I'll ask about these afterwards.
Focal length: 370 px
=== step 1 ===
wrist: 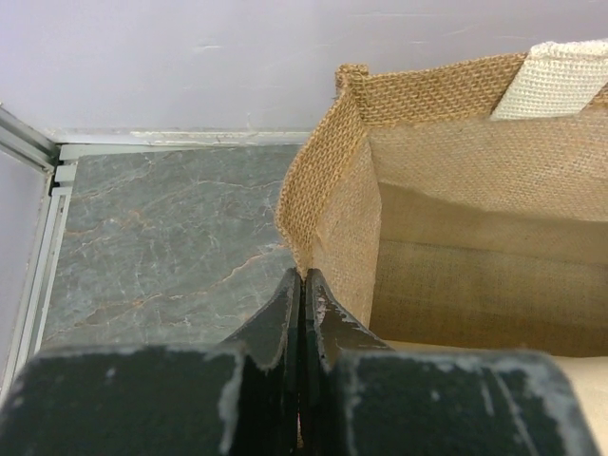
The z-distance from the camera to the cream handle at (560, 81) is 14.7 cm.
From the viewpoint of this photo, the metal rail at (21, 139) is 42.5 cm away.
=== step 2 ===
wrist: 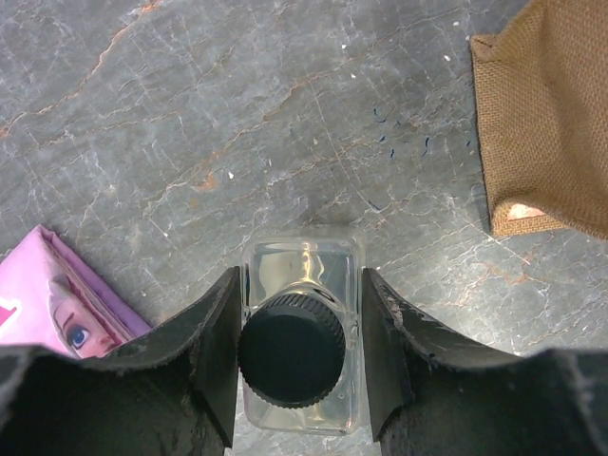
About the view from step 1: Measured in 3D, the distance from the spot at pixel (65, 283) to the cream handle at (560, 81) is 45.9 cm.
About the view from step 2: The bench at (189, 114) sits 29.6 cm from the camera.
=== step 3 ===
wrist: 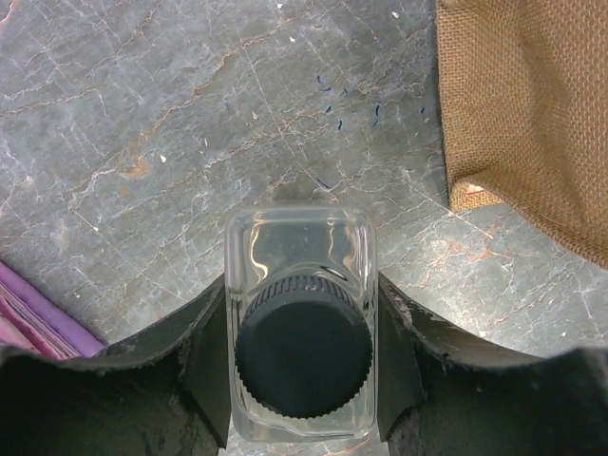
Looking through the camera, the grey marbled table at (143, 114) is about 26.1 cm away.
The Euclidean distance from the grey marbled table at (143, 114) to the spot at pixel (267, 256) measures 18.8 cm.
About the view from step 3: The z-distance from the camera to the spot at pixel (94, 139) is 26.3 cm.
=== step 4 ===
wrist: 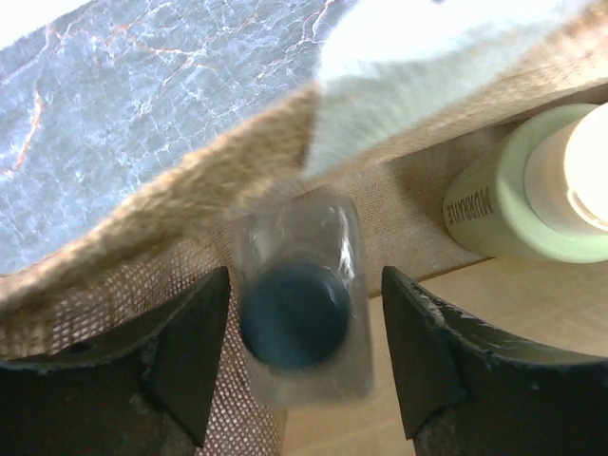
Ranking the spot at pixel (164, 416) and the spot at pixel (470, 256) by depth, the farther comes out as the spot at pixel (470, 256).
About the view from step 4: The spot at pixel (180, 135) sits 31.5 cm from the camera.
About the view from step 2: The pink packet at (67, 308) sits 26.4 cm from the camera.
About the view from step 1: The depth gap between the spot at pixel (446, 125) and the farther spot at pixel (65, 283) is 22.2 cm.
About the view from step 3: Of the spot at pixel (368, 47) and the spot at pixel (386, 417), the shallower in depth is the spot at pixel (386, 417).
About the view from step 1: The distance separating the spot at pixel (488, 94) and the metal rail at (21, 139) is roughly 49.3 cm.
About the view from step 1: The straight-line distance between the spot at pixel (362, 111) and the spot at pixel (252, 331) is 12.3 cm.
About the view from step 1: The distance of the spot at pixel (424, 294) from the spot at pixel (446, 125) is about 18.3 cm.
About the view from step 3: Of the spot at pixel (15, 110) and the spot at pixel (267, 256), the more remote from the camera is the spot at pixel (15, 110).
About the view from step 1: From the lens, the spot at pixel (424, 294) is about 32.0 cm away.
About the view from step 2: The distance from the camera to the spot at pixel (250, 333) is 11.7 cm.
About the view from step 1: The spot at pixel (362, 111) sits 17.3 cm from the camera.
